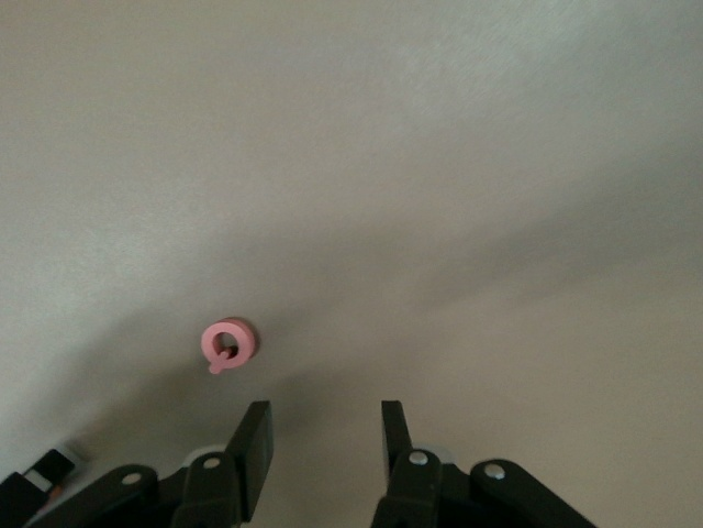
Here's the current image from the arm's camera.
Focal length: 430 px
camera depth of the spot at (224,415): 29.2 cm.
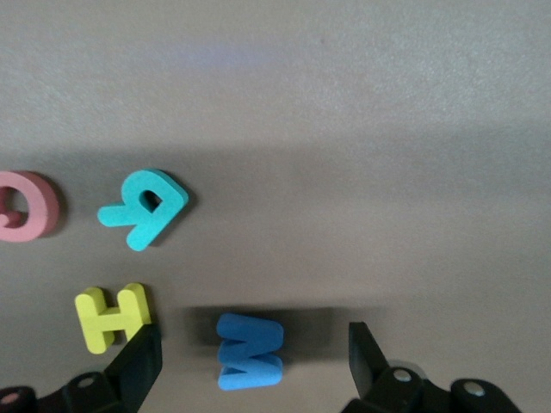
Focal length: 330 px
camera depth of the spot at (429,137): 14.2 cm.
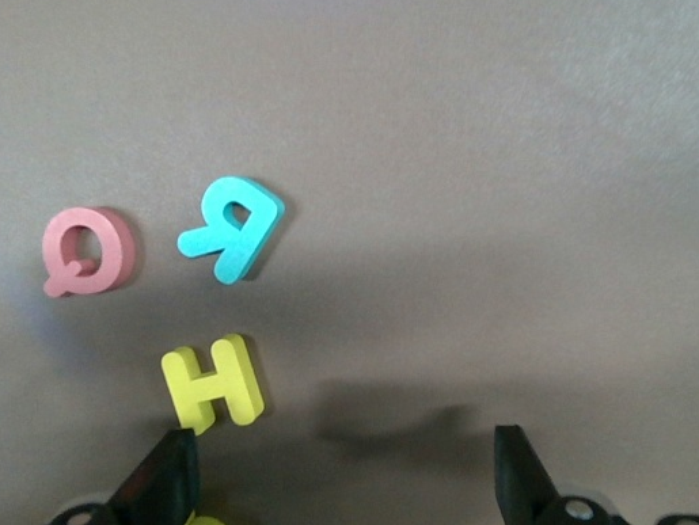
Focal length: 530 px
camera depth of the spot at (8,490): 22.8 cm.
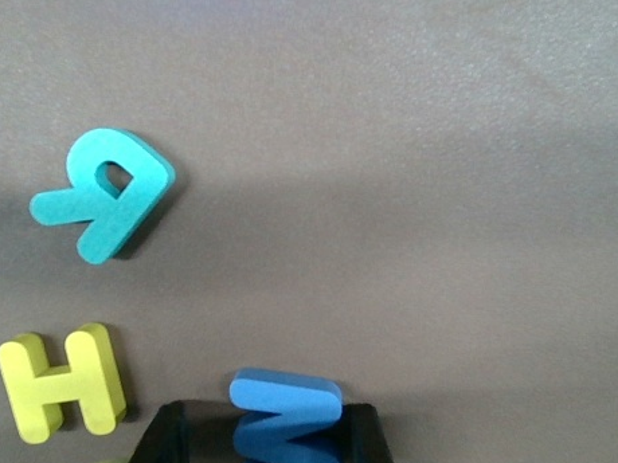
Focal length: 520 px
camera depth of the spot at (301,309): 14.7 cm.
